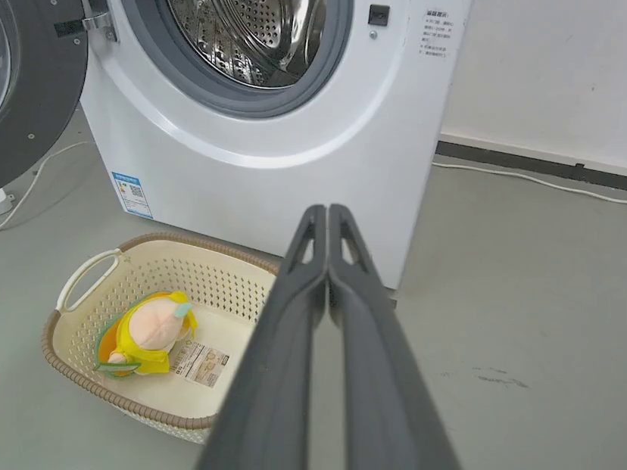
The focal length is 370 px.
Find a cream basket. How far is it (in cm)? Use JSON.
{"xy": [224, 278], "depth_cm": 60.3}
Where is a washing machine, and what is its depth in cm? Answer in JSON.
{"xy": [247, 43], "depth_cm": 83.6}
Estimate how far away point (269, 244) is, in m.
0.707
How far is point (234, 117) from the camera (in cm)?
58.1
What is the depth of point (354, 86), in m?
0.483
